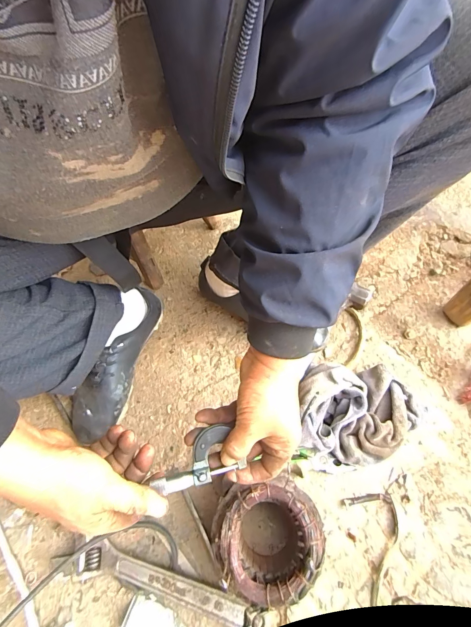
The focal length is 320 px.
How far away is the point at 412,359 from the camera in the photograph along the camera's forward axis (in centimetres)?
56.8

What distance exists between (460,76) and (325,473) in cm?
47.6

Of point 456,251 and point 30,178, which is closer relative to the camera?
point 30,178

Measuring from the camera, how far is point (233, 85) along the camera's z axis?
0.470 ft

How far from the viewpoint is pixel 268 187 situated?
254mm

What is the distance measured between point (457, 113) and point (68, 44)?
27.5 cm

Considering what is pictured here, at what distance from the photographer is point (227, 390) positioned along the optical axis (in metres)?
0.539

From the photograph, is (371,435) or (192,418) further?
(192,418)

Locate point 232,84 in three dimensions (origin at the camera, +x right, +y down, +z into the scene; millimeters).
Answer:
(-1, -104, 143)

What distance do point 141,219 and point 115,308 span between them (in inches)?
7.49

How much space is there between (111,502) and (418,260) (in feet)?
2.245

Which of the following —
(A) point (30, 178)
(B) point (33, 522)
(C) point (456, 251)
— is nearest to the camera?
(A) point (30, 178)

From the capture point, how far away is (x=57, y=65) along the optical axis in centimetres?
14.0

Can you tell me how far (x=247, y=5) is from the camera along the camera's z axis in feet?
0.398

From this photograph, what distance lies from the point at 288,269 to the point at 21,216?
0.688 ft

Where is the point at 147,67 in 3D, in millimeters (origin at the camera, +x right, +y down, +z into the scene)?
(-49, -139, 178)

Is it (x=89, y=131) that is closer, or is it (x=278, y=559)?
(x=89, y=131)

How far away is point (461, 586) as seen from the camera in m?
0.400

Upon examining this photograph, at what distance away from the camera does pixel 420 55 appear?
0.641ft

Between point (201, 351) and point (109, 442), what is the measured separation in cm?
24.9

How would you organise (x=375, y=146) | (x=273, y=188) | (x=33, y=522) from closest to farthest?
1. (x=375, y=146)
2. (x=273, y=188)
3. (x=33, y=522)

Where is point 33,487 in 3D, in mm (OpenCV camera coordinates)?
(-160, 138, 250)

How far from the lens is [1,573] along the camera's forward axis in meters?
0.421
